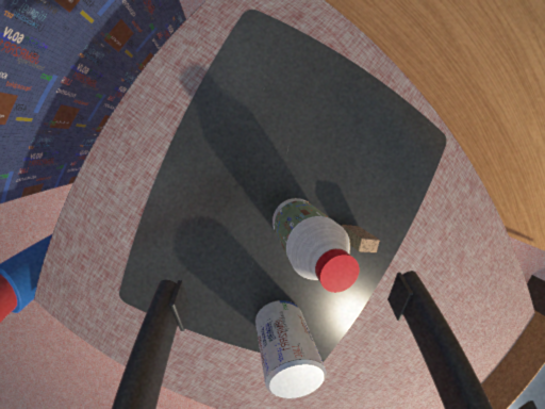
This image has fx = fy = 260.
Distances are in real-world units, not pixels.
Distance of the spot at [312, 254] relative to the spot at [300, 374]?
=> 0.137 m.
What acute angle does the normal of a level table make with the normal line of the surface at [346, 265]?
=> 0°.
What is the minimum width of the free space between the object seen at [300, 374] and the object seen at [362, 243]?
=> 0.111 m.
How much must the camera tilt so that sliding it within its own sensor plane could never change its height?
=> 14°.
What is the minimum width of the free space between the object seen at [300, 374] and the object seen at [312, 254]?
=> 0.084 m.
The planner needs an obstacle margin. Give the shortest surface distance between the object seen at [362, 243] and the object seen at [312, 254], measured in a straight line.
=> 0.036 m.
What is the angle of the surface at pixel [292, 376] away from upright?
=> 90°.
